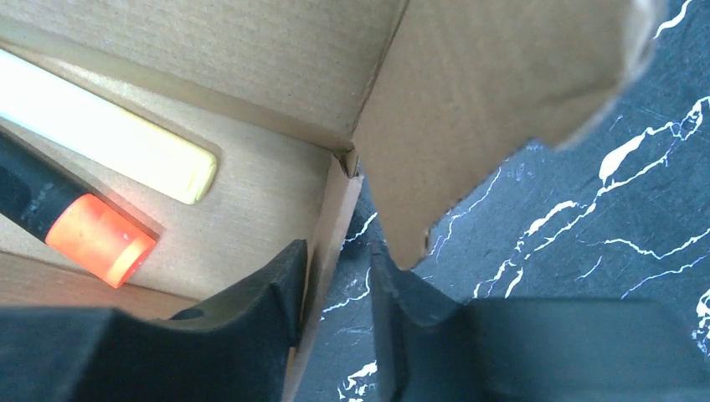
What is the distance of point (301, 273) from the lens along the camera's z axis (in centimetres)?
12.2

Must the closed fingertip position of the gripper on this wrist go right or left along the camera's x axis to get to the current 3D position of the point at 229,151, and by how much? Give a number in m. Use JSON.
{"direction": "left", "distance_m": 0.046}

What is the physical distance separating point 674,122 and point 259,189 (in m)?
0.193

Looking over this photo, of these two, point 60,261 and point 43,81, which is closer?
point 43,81

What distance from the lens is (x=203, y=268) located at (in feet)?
0.543

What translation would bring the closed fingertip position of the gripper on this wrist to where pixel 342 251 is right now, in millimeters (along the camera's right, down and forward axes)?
(2, 5, 23)

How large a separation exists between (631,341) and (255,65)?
0.145 m

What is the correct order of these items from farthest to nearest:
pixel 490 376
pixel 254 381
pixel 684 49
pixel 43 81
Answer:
pixel 684 49
pixel 43 81
pixel 254 381
pixel 490 376

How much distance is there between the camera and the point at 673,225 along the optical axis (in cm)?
17.9

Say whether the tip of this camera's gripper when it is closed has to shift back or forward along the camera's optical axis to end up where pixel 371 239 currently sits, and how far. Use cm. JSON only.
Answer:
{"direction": "forward", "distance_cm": 2.2}

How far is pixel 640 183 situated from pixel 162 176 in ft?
0.710

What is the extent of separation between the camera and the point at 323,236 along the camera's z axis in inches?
5.55

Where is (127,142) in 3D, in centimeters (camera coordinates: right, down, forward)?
(-9.0, -2.5, 14.3)

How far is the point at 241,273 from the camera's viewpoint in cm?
16.7

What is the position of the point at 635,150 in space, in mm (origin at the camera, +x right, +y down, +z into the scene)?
(132, -26, 169)

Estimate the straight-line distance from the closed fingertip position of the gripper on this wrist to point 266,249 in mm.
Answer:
37

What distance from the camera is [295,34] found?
5.56 inches

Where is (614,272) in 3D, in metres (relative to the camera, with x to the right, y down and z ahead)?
(0.132, 0.035, 0.184)

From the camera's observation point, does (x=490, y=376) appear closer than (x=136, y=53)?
Yes

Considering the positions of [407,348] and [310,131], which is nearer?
[407,348]

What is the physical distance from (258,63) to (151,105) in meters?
0.048

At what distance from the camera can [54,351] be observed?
0.100 ft

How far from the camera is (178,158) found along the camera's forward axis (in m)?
0.145

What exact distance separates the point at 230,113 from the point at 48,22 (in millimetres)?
72

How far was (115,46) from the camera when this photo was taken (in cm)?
13.9

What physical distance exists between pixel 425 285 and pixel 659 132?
0.153m

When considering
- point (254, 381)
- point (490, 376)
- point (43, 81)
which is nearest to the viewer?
point (490, 376)
